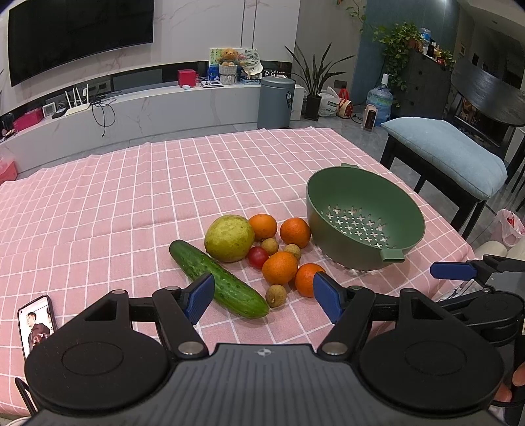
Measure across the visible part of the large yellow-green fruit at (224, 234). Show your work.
Actual size: about 5.7 cm
Edges: (209, 226), (249, 249)
Size in pixels = sqrt((249 - 209)^2 + (249 - 226)^2) = 46 px
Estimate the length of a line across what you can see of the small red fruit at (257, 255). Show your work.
Actual size: about 2.7 cm
Edges: (251, 266), (262, 248)
Size in pixels = sqrt((262 - 251)^2 + (266 - 248)^2) = 21 px
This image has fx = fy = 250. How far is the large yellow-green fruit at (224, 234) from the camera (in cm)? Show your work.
Depth = focal length * actual size / size in pixels = 250 * 5.7 / 46 = 31.0 cm
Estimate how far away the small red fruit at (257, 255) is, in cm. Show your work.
Depth = focal length * actual size / size in pixels = 250 * 2.7 / 21 = 32.1 cm
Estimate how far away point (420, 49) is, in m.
1.672
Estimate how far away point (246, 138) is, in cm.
64.1
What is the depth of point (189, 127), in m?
1.539
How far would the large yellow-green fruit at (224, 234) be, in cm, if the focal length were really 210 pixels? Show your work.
Depth = focal length * actual size / size in pixels = 210 * 5.7 / 46 = 26.0 cm
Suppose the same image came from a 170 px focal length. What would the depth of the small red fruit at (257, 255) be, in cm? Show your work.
Depth = focal length * actual size / size in pixels = 170 * 2.7 / 21 = 21.9 cm
